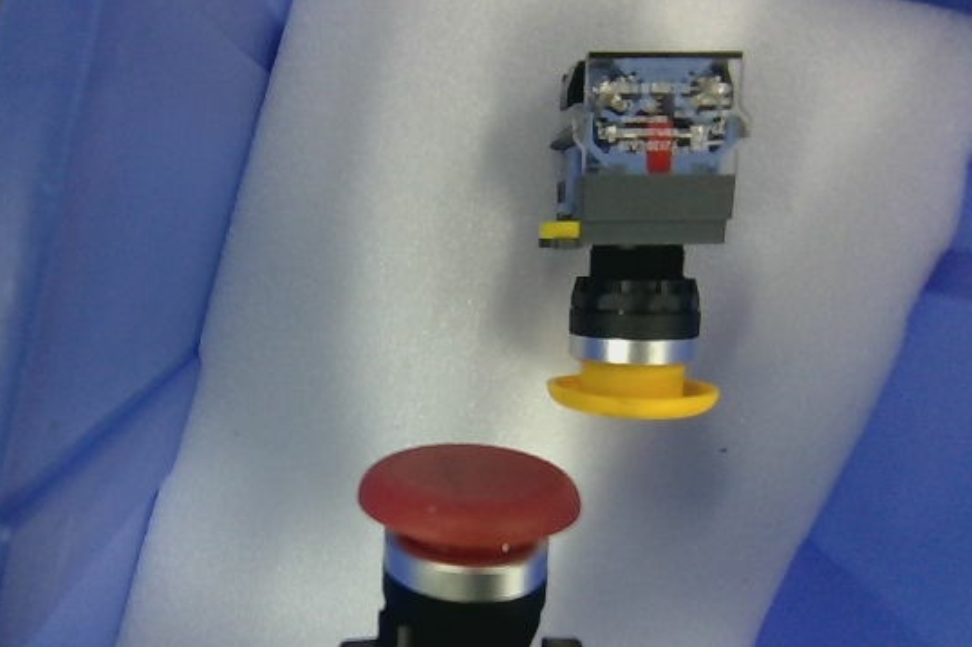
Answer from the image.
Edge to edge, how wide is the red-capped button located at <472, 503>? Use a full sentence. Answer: For the red-capped button located at <472, 503>, the width is 0.038 meters.
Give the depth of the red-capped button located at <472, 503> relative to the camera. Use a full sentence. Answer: Seen from the camera, the red-capped button located at <472, 503> lies at a depth of 0.140 meters.
